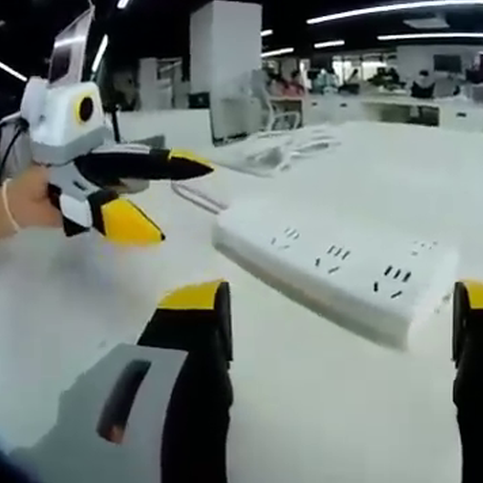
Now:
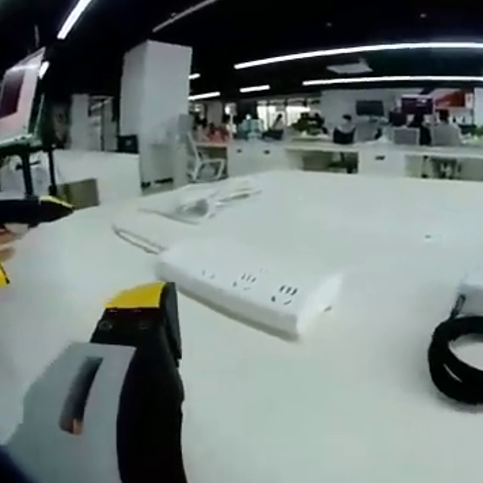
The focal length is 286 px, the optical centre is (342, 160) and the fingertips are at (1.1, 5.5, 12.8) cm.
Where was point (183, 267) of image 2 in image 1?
[248, 234]
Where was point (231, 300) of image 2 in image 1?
[313, 284]
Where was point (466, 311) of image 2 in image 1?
out of view
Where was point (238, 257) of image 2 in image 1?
[319, 222]
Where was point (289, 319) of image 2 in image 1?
[400, 320]
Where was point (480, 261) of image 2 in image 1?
out of view
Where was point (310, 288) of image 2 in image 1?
[426, 273]
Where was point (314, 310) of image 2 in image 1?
[431, 304]
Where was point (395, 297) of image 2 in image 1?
out of view
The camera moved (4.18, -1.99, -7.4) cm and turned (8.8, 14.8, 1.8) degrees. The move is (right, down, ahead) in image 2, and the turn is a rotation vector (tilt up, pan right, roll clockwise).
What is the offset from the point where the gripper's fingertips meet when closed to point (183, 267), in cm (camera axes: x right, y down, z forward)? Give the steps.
Match in image 1: (248, 234)
Lens distortion: too large to triangulate
Estimated depth ≈ 25.1 cm
Right of the camera ≈ -16.7 cm
Down from the camera ≈ 11.2 cm
Offset = (right, down, depth) - fingertips = (-16.7, 11.2, 25.1) - (1.1, 5.5, 12.8) = (-17.8, 5.7, 12.3) cm
Would closing now pinch that exact spot? no
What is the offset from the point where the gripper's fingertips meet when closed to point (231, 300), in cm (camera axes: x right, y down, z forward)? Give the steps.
Match in image 1: (313, 284)
Lens distortion: too large to triangulate
Estimated depth ≈ 22.0 cm
Right of the camera ≈ -10.0 cm
Down from the camera ≈ 12.5 cm
Offset = (right, down, depth) - fingertips = (-10.0, 12.5, 22.0) - (1.1, 5.5, 12.8) = (-11.1, 7.0, 9.2) cm
Would closing now pinch that exact spot? no
